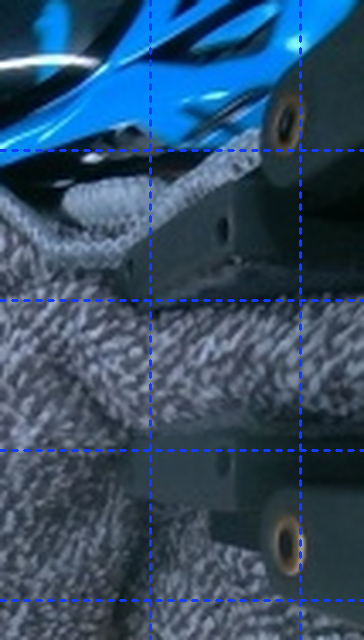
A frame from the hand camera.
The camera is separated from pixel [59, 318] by 8.8 cm.
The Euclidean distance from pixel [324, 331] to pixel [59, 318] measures 3.1 cm.
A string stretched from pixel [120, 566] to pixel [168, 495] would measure 2.1 cm.
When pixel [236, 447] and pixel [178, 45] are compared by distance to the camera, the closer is pixel [236, 447].
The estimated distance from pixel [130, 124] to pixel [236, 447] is 6.0 cm.
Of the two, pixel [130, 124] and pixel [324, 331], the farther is pixel [130, 124].
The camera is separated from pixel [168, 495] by 8.0 cm.
